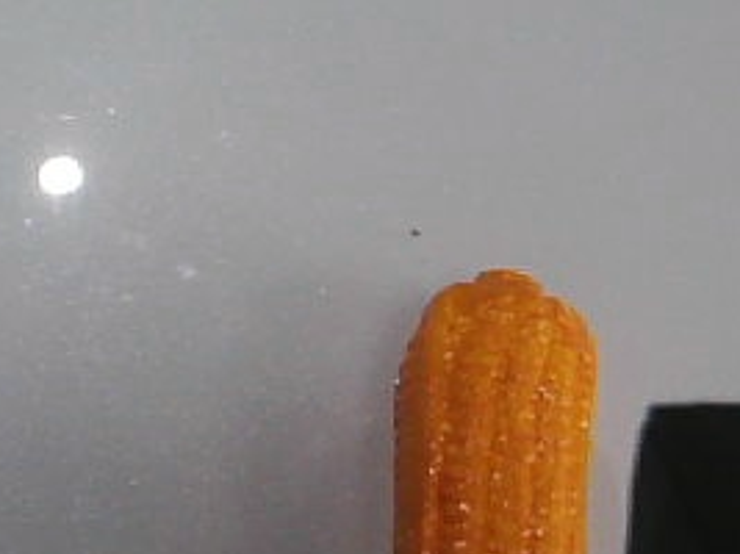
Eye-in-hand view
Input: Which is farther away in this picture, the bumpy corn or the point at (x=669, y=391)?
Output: Probably the point at (x=669, y=391).
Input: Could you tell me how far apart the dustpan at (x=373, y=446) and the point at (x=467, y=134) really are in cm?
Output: The camera can't see the dustpan from here.
